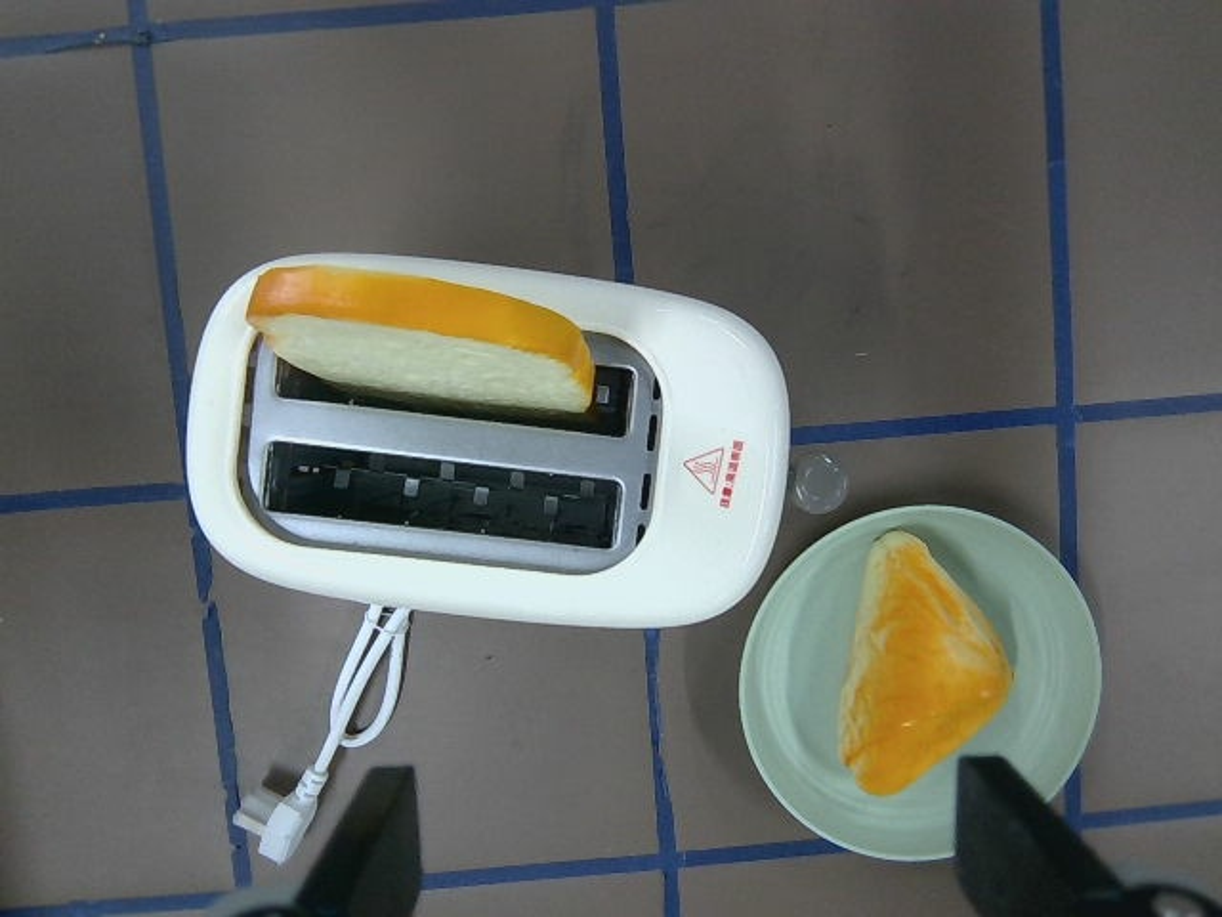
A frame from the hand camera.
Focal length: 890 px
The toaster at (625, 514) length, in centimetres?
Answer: Roughly 21.9 cm.
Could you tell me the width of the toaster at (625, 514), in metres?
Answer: 0.129 m wide.
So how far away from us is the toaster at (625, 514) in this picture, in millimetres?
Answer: Its depth is about 330 mm.
